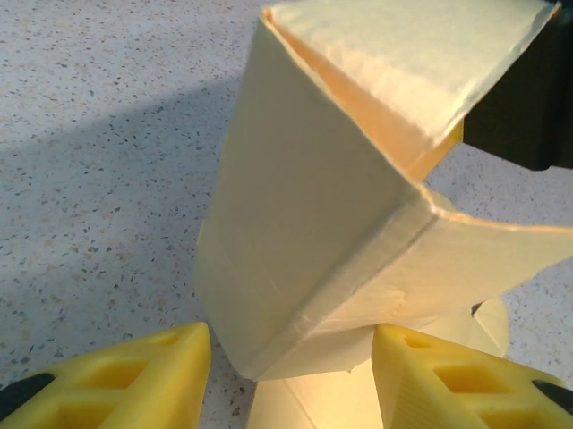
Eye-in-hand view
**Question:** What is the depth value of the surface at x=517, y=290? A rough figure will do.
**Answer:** 28 cm

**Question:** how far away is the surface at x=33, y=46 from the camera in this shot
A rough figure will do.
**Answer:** 25 cm

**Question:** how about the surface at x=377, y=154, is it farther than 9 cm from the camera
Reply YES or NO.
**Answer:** NO

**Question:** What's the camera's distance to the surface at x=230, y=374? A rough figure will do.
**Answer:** 18 cm

